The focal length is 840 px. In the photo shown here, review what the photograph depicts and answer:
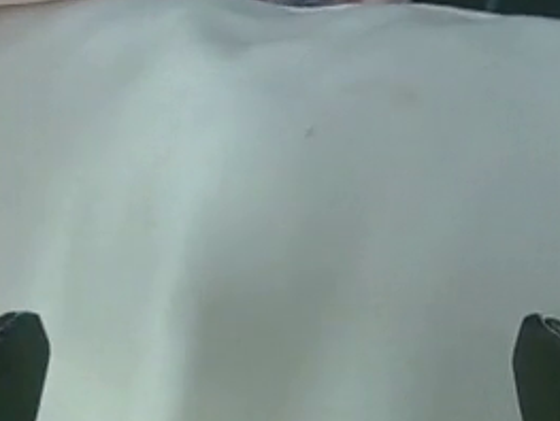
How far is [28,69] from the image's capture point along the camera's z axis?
23.5 centimetres

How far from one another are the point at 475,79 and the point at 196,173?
0.067 metres

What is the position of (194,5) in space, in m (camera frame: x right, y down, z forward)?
(-0.023, -0.056, 0.229)

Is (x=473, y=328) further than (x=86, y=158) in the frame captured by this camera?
No

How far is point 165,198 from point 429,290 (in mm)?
68

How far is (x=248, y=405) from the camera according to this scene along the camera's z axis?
0.181 meters

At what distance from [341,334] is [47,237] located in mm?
83

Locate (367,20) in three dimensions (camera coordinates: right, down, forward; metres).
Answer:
(0.022, -0.047, 0.209)

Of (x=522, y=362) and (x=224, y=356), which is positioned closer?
(x=522, y=362)

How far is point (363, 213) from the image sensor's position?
180mm

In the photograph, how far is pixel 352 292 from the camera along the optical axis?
17.6 cm

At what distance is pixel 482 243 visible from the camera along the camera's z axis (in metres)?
0.169

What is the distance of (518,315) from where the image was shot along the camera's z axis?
0.163 metres

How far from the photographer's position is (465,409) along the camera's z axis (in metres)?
0.164

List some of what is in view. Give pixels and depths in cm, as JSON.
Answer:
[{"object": "plump white stuffed rectangular pillow", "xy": [416, 215], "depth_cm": 17.5}]

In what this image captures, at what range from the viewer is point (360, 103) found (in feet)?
0.621

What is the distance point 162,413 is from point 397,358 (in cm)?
5.6
